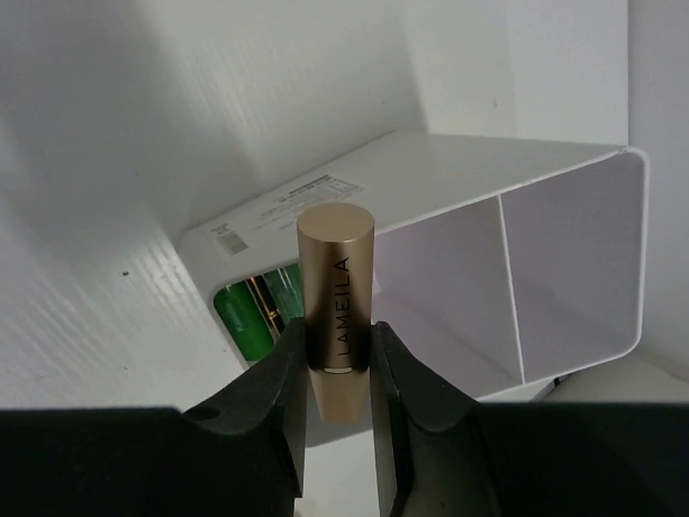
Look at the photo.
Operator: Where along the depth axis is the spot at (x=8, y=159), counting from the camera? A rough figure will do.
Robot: ~17 centimetres.
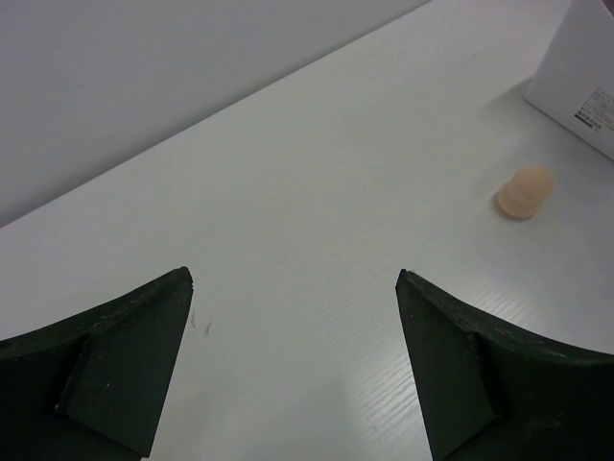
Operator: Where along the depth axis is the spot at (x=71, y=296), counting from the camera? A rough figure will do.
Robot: ~35 centimetres.
